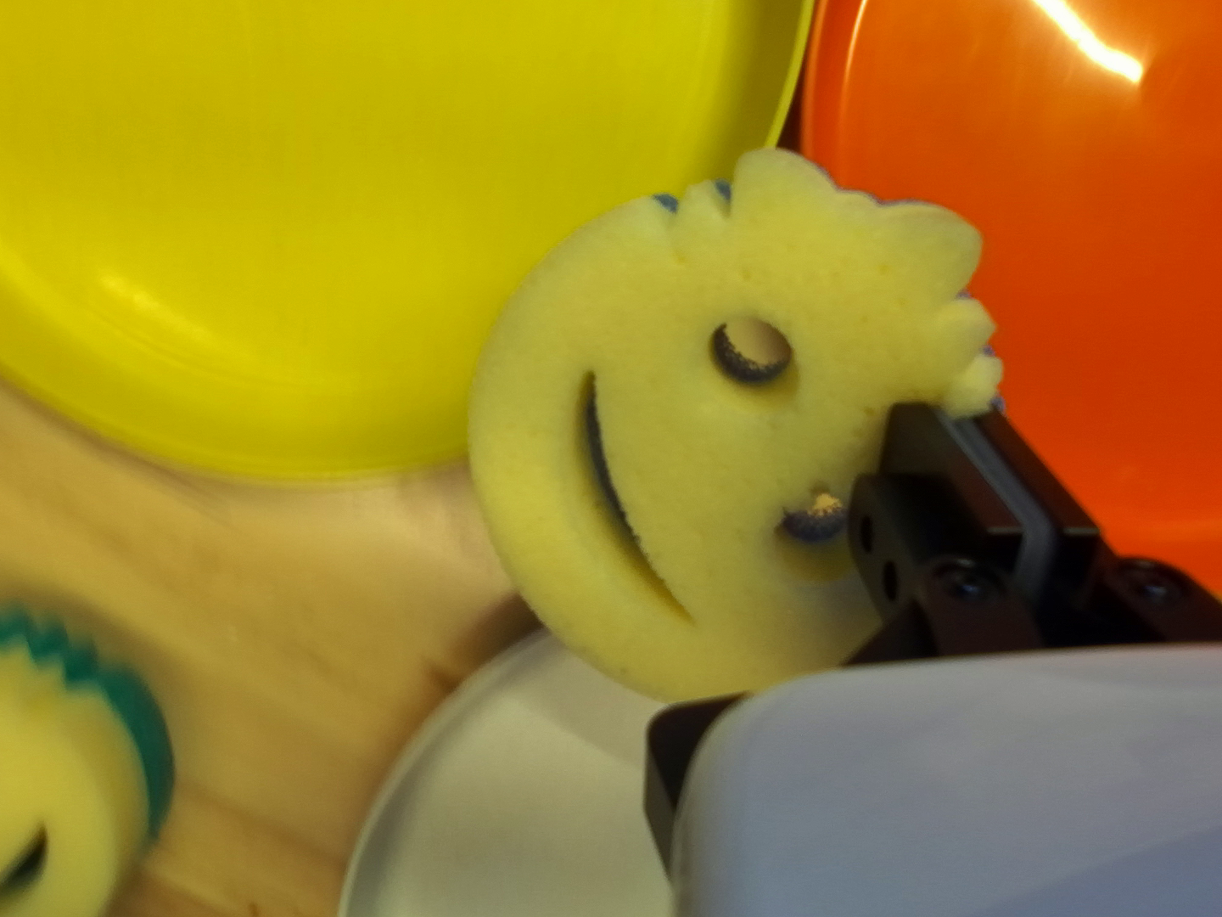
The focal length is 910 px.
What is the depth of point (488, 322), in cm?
25.6
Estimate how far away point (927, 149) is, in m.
0.252
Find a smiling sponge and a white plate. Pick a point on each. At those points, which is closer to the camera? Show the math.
Smiling sponge: at (718, 335), depth ≈ 16.0 cm
White plate: at (508, 835), depth ≈ 29.5 cm
Depths: 16.0 < 29.5
Closer to the camera: smiling sponge
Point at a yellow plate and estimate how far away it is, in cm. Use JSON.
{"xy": [215, 202], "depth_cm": 24.9}
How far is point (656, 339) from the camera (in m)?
0.156
